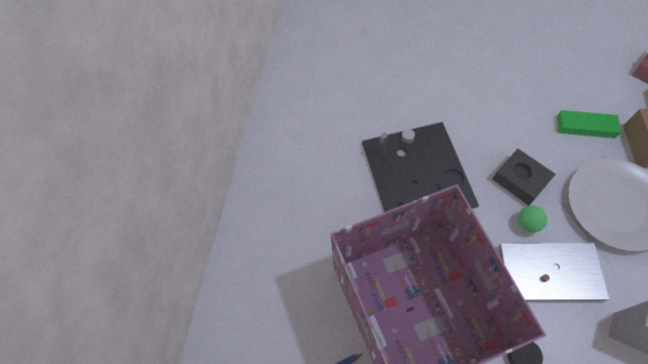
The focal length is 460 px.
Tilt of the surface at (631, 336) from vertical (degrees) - 0°
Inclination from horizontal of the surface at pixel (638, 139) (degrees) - 90°
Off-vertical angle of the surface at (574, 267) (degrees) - 90°
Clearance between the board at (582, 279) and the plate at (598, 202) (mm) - 7 millimeters
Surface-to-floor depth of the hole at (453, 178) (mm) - 5 millimeters
